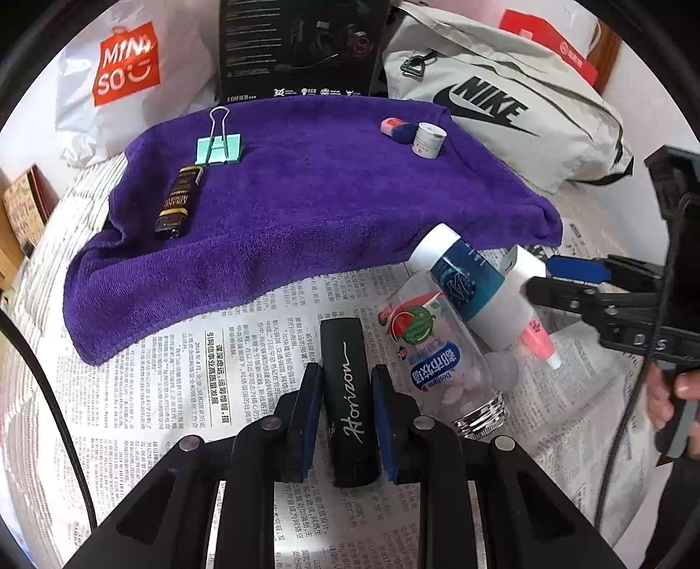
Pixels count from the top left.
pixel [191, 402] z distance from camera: 4.3 in
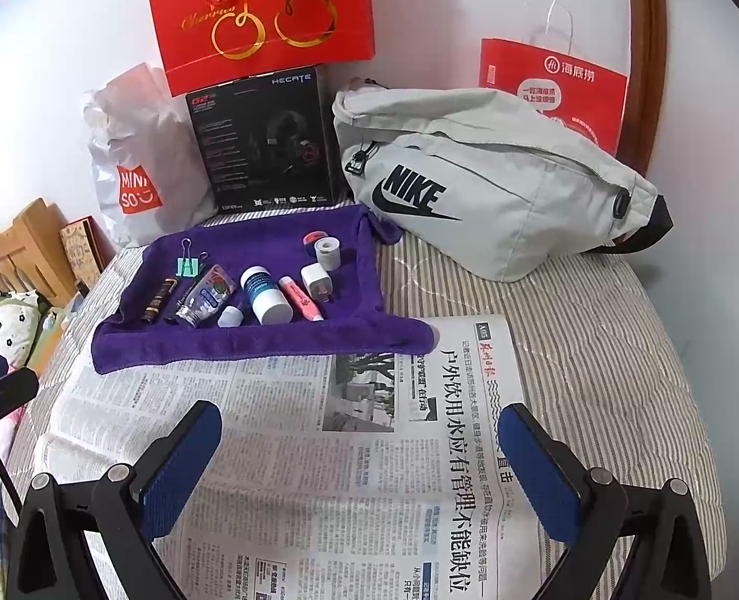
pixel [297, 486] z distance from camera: 8.7 in
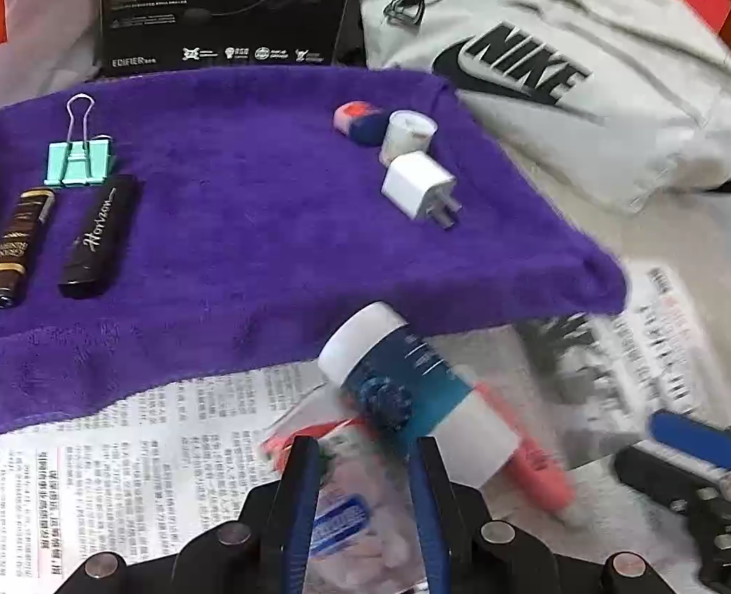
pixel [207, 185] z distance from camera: 9.1 in
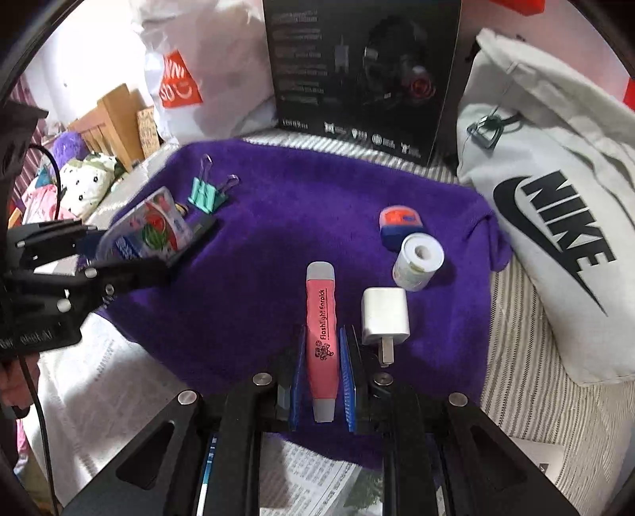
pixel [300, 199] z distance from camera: 8.6 in
